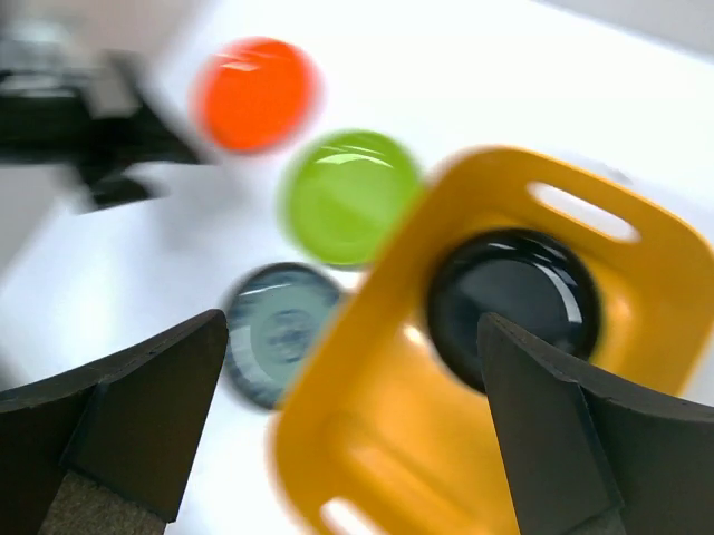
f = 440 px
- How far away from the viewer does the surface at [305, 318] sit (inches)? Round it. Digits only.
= 18
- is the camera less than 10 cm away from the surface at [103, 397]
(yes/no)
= yes
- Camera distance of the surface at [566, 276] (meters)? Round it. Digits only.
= 0.37
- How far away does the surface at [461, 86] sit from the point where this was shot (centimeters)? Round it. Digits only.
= 48
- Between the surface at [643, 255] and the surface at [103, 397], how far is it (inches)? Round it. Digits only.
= 14
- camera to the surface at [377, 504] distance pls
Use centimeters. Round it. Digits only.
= 37
